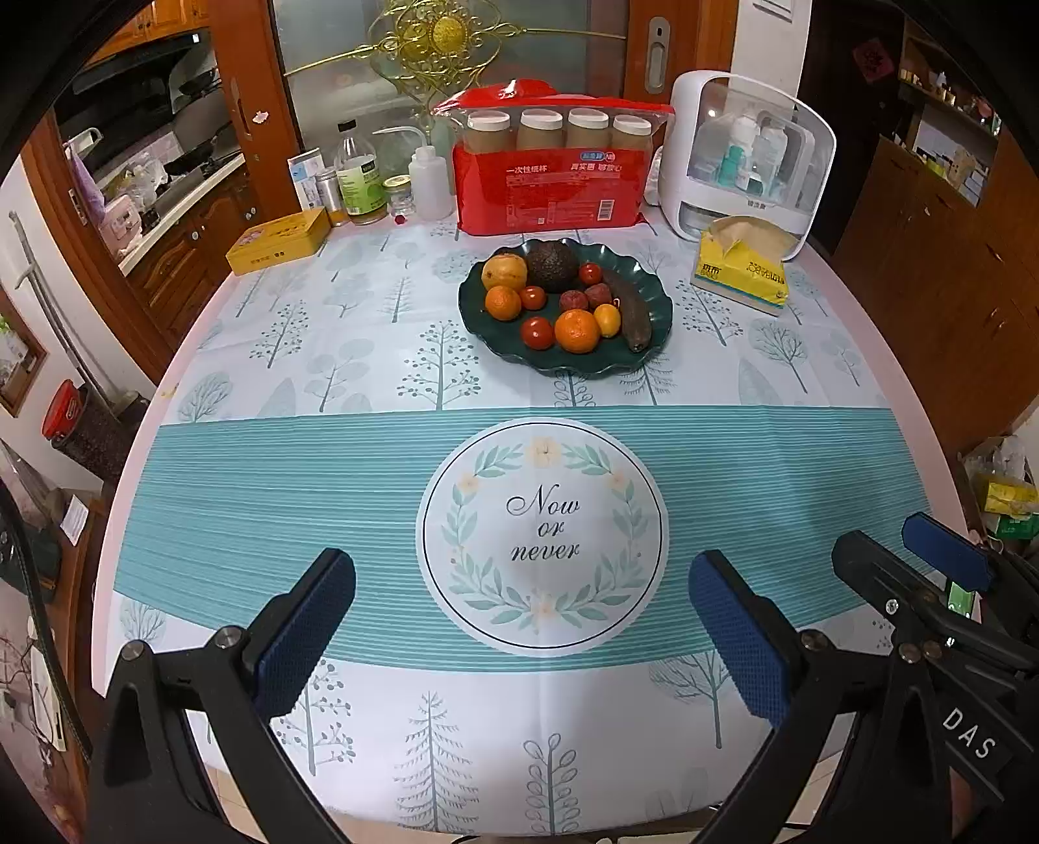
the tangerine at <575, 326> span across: 45 mm.
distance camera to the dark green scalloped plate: 396 mm.
